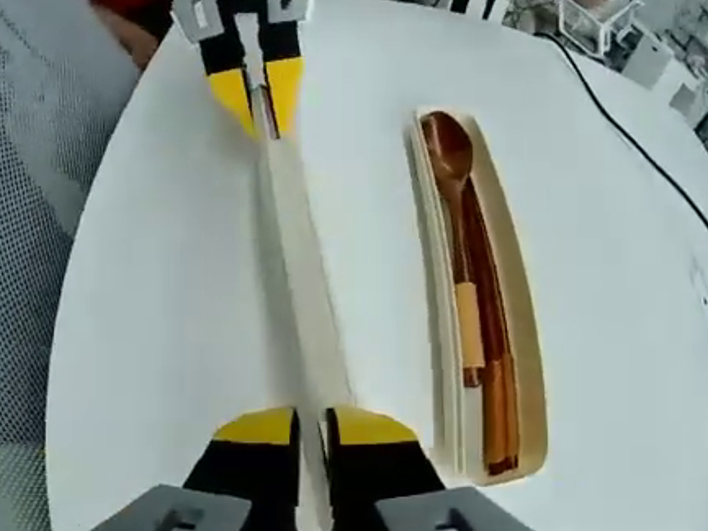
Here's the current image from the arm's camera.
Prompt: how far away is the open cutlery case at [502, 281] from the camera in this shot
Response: ~7.5 inches.

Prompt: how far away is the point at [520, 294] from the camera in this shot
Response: ~7.0 inches.

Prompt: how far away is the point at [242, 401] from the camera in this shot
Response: ~5.9 inches.

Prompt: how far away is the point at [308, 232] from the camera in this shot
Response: ~6.5 inches.

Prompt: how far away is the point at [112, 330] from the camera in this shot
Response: ~5.9 inches.

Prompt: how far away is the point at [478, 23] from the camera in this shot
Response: ~16.2 inches.

